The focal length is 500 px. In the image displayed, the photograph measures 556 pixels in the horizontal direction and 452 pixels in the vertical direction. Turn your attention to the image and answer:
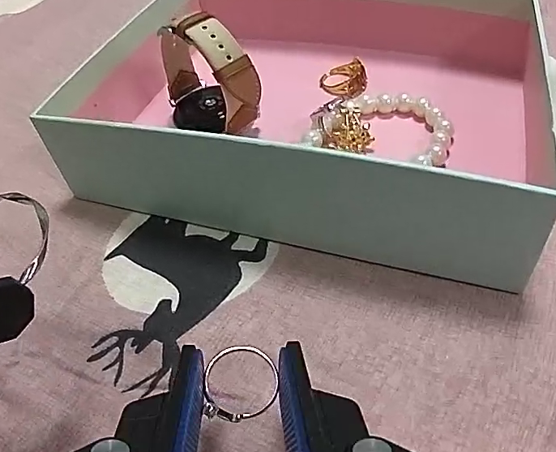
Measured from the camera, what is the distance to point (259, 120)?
9.43 inches

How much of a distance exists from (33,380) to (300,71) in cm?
20.1

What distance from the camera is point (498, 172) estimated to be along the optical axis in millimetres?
198

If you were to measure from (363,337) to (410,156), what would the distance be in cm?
9.1

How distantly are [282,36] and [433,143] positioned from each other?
0.127 metres

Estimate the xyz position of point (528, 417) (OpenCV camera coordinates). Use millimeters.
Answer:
(76, 57, 128)

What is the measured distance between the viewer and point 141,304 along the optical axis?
0.573ft

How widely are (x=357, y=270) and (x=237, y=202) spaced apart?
0.162ft

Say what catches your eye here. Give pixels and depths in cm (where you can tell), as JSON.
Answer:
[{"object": "mint box", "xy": [294, 187], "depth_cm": 16.1}, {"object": "thin silver ring", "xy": [241, 351]}, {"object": "bangle", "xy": [39, 236]}]

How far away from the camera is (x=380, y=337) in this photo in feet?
0.511

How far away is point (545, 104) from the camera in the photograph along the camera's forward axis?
15.9cm

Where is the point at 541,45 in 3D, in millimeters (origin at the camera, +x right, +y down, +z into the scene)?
(109, -74, 175)

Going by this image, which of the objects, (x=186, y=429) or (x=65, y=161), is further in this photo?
(x=65, y=161)

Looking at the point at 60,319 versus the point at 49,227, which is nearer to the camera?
the point at 60,319

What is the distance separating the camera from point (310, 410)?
94 mm

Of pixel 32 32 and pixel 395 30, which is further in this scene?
pixel 32 32

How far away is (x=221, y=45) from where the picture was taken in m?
0.198

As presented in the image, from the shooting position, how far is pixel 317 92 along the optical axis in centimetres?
24.9
